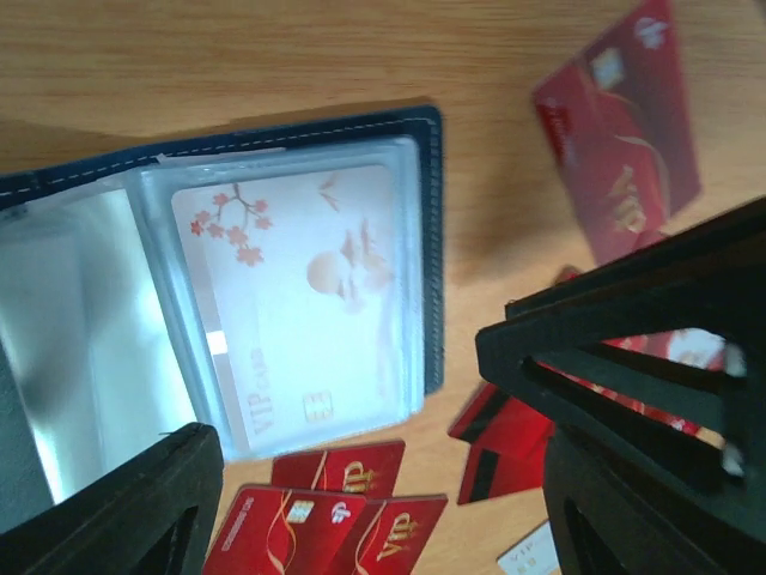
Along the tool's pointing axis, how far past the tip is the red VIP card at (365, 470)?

6.5cm

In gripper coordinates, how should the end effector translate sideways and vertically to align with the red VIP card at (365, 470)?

left: 0.7cm, down: 7.7cm

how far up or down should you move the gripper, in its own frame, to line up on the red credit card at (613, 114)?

up: 5.5cm

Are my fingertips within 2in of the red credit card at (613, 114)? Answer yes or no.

no

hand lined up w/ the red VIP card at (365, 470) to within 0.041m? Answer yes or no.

no

